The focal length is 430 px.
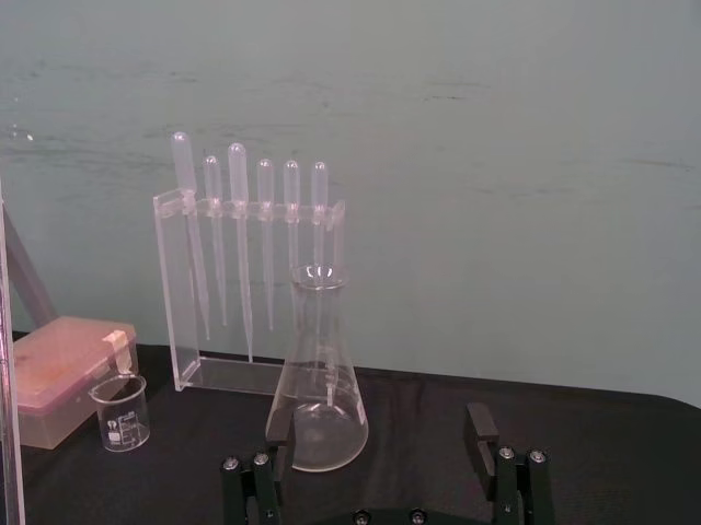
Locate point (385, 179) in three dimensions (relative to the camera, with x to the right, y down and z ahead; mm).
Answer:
(46, -135, 652)

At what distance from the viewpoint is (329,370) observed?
33.5 centimetres

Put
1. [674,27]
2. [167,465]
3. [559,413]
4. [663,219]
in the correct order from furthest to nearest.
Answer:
1. [663,219]
2. [674,27]
3. [559,413]
4. [167,465]

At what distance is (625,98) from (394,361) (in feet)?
1.715

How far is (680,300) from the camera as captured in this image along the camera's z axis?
0.657m

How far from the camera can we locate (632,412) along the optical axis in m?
0.415

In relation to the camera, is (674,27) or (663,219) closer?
(674,27)

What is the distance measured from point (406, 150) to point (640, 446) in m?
0.455

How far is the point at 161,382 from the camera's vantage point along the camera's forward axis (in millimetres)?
429

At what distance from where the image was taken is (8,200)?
74.6 centimetres

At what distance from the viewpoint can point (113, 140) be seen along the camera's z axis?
686 mm

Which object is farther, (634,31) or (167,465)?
(634,31)

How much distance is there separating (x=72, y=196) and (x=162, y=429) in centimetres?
54.5

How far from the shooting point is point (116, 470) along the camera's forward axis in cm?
32.8

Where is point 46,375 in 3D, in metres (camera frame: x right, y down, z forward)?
(-0.248, 0.086, 0.344)

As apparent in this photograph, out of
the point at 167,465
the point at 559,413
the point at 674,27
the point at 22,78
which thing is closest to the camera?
the point at 167,465

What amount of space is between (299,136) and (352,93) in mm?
99

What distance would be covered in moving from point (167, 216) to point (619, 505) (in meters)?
0.422

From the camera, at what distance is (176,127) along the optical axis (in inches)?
26.21

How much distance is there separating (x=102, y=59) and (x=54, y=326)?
44.6 cm

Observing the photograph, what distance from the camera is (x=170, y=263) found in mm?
384

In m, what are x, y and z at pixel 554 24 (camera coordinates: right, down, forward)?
(0.261, -0.321, 0.558)

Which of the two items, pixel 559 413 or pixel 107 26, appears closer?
pixel 559 413
